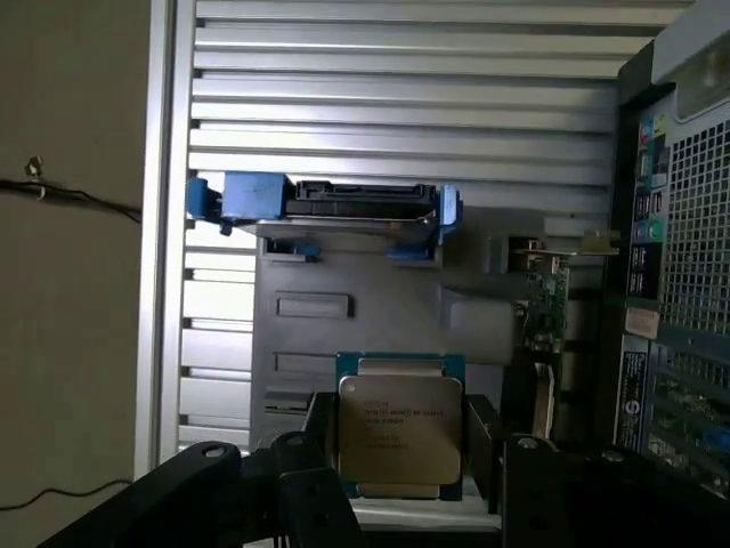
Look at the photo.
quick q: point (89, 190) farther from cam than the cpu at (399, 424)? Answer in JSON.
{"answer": true}

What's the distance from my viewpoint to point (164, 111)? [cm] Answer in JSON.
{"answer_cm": 34.8}

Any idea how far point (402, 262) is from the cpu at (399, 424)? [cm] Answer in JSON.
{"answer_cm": 20.0}

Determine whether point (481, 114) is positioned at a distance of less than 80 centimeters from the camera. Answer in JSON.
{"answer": true}

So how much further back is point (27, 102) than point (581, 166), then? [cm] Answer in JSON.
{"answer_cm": 86.2}

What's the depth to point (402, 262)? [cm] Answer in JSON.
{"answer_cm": 32.8}

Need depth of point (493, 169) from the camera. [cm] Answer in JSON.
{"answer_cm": 33.6}

